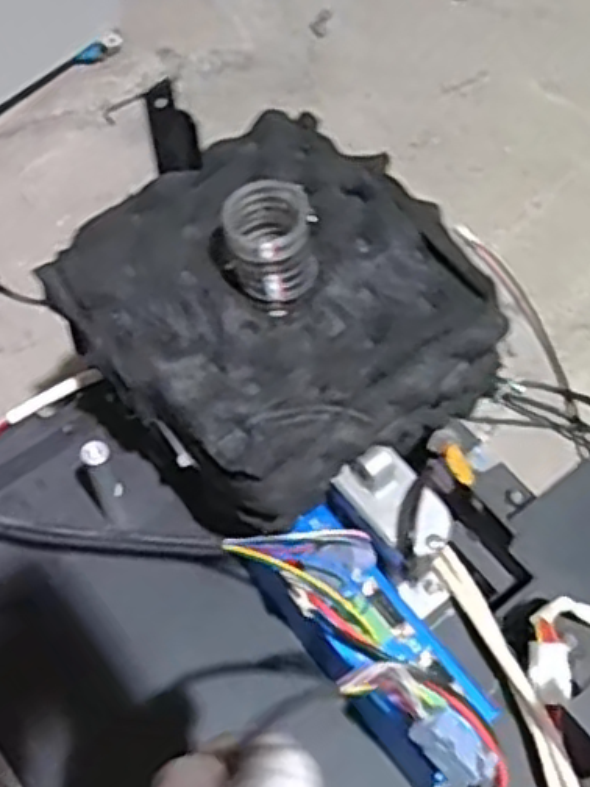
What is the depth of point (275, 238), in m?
0.470
